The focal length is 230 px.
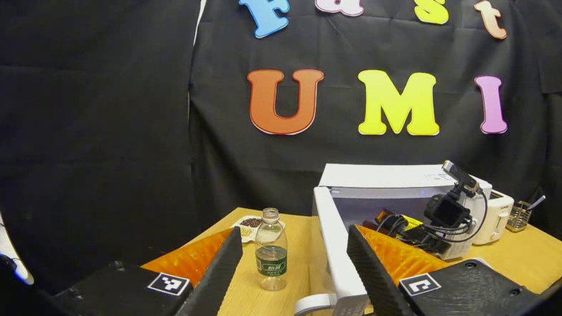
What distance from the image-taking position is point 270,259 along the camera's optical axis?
357 mm

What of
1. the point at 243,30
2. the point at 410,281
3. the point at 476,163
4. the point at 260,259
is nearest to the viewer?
the point at 410,281

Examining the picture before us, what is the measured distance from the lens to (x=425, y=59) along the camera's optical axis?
70.7cm

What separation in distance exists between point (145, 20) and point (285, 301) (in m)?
1.008

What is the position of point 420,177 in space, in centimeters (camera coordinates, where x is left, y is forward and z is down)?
(-32.0, 46.3, 6.2)

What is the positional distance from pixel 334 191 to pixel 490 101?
0.839 m

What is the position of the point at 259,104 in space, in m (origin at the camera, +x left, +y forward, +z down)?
(0.084, 0.851, -0.228)

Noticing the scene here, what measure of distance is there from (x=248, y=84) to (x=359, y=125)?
1.530 ft

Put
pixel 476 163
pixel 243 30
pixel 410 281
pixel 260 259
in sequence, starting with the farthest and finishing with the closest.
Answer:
pixel 243 30 > pixel 476 163 > pixel 260 259 > pixel 410 281

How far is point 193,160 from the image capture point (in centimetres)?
87.5

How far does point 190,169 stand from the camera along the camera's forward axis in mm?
870

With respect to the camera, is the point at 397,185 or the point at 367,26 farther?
the point at 367,26

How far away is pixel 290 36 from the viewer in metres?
0.811

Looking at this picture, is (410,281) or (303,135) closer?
(410,281)

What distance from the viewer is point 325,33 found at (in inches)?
30.70

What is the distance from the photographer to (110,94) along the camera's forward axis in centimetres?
55.0

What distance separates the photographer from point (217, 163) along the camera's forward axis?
0.898m

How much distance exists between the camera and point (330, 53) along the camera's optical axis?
79.0 centimetres

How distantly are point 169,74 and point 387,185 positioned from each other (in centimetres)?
81.3

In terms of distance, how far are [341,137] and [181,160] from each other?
61.2 centimetres

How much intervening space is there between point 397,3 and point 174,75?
3.291 ft

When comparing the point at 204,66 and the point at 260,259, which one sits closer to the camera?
the point at 260,259

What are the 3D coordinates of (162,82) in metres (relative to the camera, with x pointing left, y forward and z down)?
(0.439, 0.714, -0.295)
